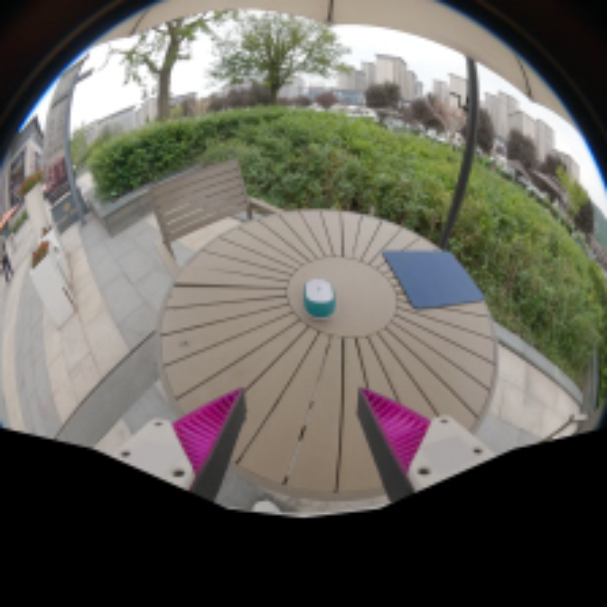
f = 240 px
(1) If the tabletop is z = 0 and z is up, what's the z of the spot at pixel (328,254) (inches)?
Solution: roughly 0.0 in
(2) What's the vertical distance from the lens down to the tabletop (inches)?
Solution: roughly 13.6 in
